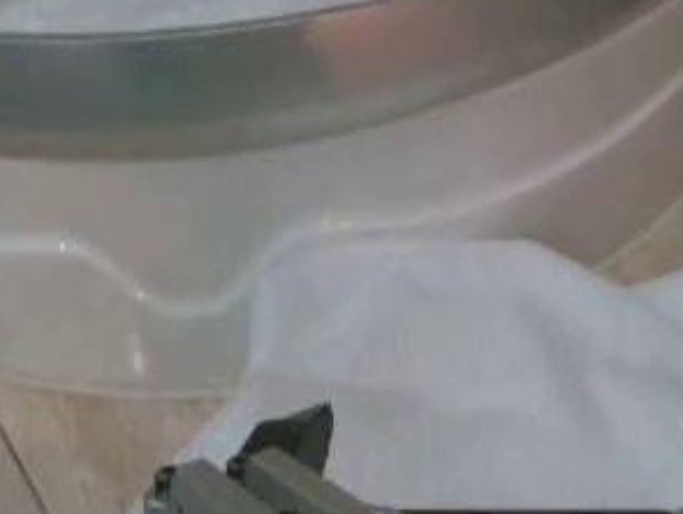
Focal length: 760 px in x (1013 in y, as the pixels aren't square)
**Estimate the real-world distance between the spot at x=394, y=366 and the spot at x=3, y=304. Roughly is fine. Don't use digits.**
Twenty-eight centimetres.

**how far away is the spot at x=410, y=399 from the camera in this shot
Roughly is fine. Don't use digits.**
Forty centimetres.

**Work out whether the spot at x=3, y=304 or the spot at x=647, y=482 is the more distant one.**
The spot at x=3, y=304.

